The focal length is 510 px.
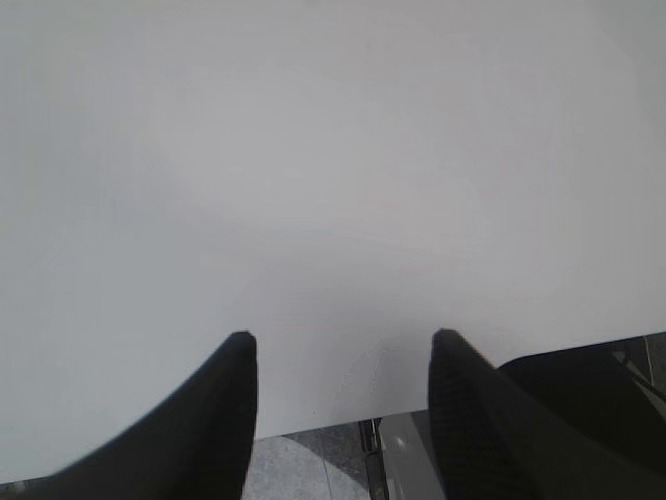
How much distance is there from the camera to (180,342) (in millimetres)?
360

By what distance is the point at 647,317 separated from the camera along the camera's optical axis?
35.8 centimetres

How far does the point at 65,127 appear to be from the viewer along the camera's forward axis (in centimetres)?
35.8

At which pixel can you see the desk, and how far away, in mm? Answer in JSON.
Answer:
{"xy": [313, 156], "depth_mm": 358}

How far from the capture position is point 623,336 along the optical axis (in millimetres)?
360

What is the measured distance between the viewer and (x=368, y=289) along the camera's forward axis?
0.360 m

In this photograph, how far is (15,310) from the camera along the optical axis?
35.9 cm

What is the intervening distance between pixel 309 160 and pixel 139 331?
0.551 feet

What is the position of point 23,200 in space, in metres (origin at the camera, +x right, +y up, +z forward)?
(-0.215, 0.023, 0.359)

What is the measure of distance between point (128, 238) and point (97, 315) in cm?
5.8

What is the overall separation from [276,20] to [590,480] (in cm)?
34.9

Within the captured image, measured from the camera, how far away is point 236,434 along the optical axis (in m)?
0.100

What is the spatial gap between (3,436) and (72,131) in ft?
0.710

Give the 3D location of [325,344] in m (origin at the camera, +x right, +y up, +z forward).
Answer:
(-0.006, -0.078, 0.360)

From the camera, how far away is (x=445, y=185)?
357mm
